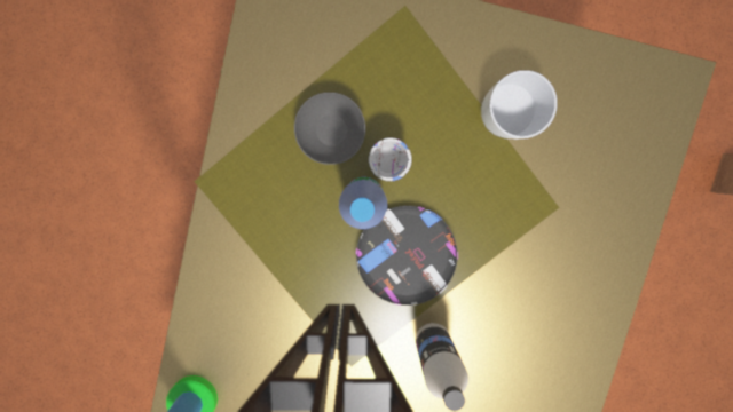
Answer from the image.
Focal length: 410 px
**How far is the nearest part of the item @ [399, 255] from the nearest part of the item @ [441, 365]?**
Roughly 4.7 centimeters.

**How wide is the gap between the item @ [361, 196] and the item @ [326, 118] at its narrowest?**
Roughly 3.5 centimeters.

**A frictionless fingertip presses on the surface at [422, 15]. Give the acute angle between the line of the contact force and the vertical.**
Roughly 1°.

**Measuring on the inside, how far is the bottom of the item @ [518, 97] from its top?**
Roughly 6.9 centimeters.

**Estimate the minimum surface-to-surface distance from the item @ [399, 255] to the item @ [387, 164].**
Roughly 5.5 centimeters.

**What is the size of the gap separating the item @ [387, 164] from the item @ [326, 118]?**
Roughly 2.1 centimeters.

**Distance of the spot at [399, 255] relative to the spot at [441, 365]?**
Roughly 20.3 centimeters.

